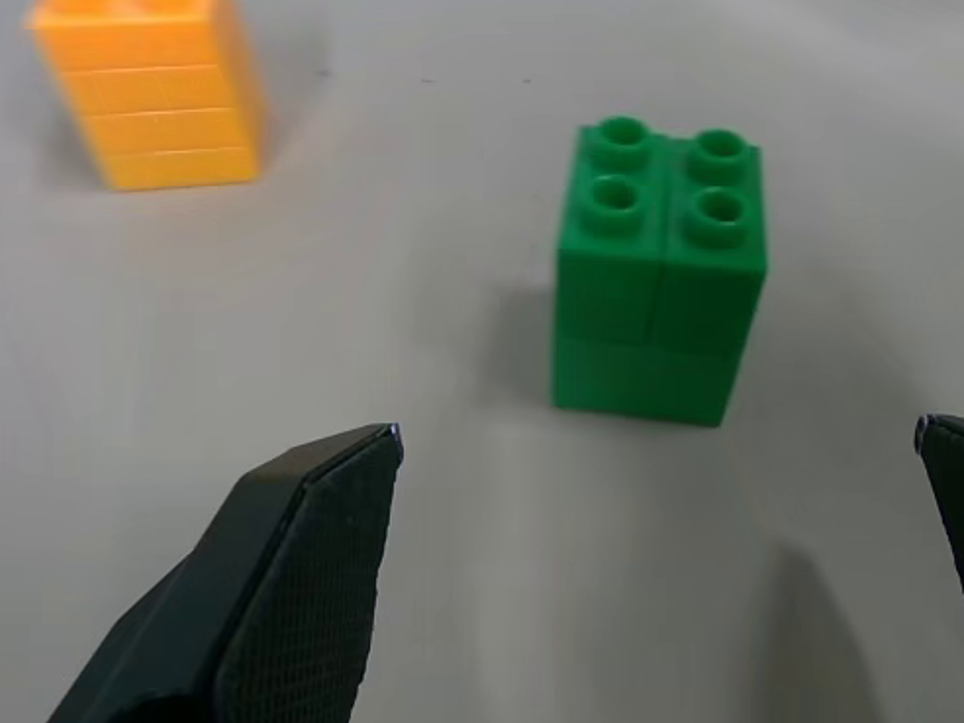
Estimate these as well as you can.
Query: How long is the green cube @ (x=618, y=191) at its longest point in metres? Format: JSON
Result: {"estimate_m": 0.038}
Query: the green cube @ (x=618, y=191), width
(in metres) Format: JSON
Result: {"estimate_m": 0.015}
Query: Checking: how far is the green cube @ (x=618, y=191) from my camera right now in metres? Format: JSON
Result: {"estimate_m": 0.120}
